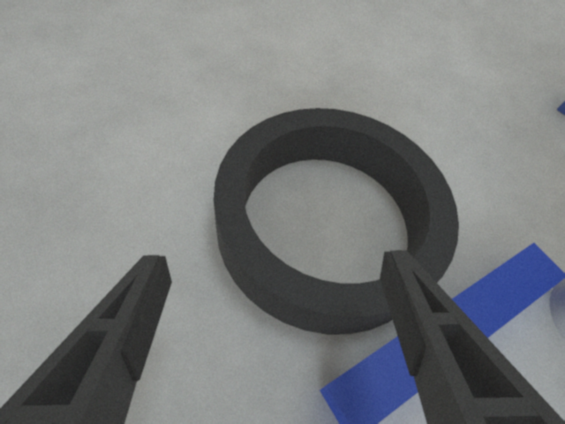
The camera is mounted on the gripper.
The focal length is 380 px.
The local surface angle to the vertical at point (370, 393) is 90°.
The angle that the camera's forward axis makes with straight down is 33°.
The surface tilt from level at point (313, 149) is 90°.
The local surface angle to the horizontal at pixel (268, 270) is 0°.
